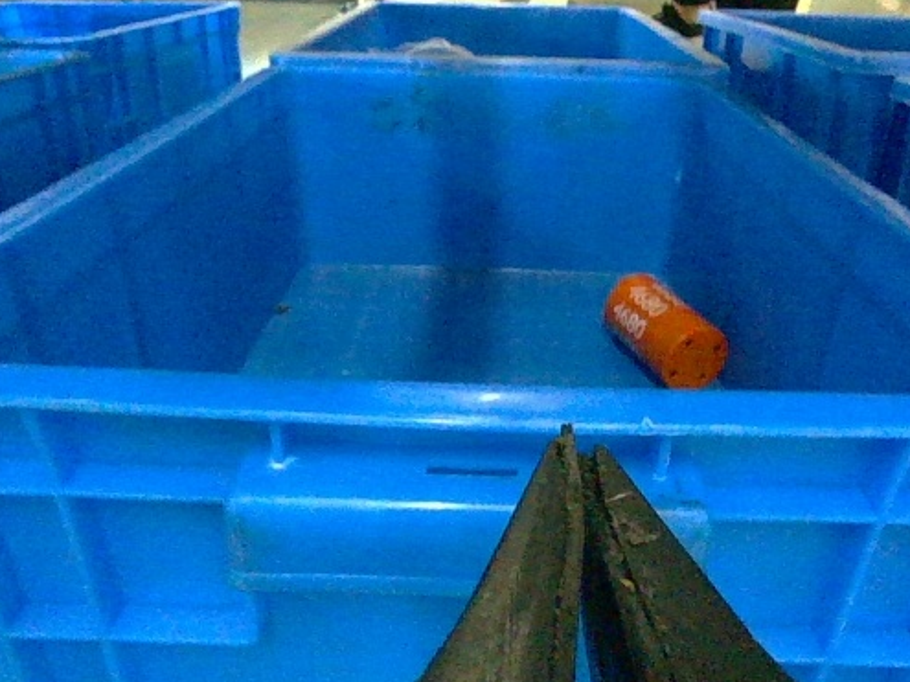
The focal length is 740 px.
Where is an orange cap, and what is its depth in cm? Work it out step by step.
Position in the image: (664, 331)
Edges: (611, 293), (715, 377)
Size in pixels = sqrt((715 - 611)**2 + (377 - 293)**2) = 134 px
Actual size ~ 8.5 cm
Distance = focal length * actual size / size in pixels = 740 * 8.5 / 134 = 46.9 cm
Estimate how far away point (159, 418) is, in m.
0.160
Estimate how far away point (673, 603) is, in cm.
7.1
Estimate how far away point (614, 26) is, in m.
0.965
